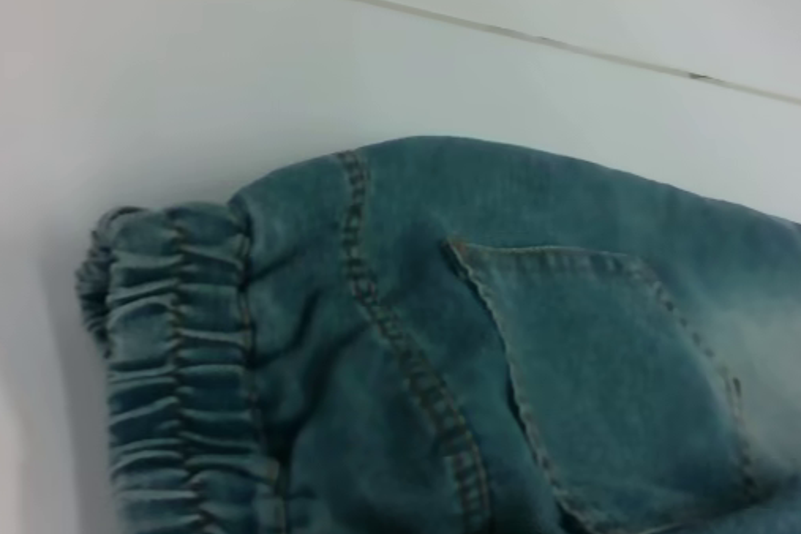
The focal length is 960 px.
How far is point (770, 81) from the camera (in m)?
0.548
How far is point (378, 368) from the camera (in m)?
0.291
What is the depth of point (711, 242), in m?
0.420
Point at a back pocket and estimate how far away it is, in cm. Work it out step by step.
Position in the image: (628, 402)
Edges: (566, 249), (678, 525)
Apparent size = √((678 - 566)² + (525 - 249)²) = 298 px
True size ≈ 11.0 cm
Distance from the camera = focal length × true size / apparent size = 960 × 11.0 / 298 = 35.4 cm
